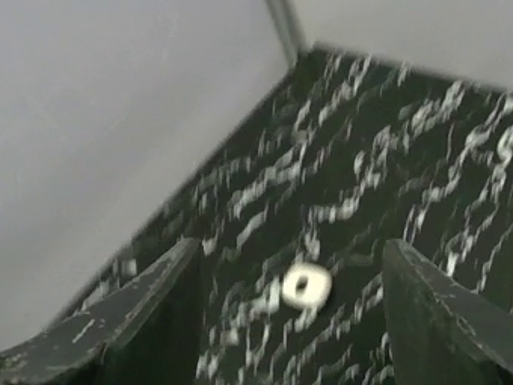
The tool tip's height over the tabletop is 46 centimetres.
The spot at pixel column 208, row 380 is 0 centimetres above the tabletop.
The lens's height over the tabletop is 57 centimetres.
